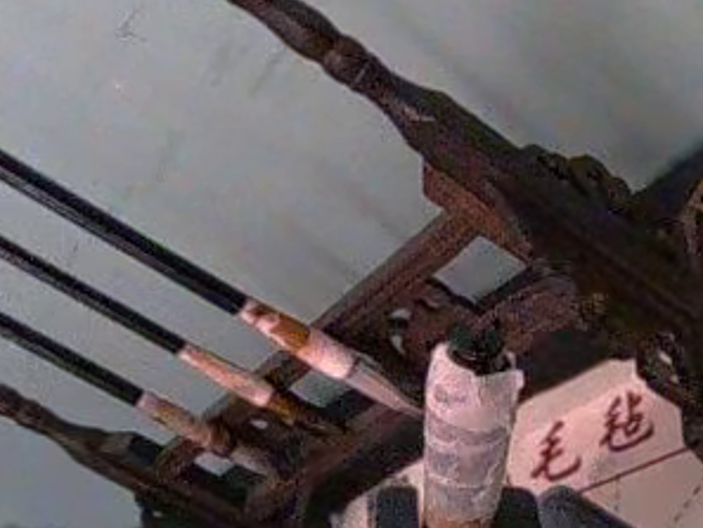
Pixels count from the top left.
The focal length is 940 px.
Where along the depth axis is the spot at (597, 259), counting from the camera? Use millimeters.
276 mm.

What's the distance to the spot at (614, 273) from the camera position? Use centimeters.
27.9 cm.

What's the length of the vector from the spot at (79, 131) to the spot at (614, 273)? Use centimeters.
28.7 cm.

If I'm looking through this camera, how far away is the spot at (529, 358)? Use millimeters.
401 mm.

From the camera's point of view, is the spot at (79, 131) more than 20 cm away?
Yep.

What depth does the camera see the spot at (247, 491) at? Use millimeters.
442 mm.

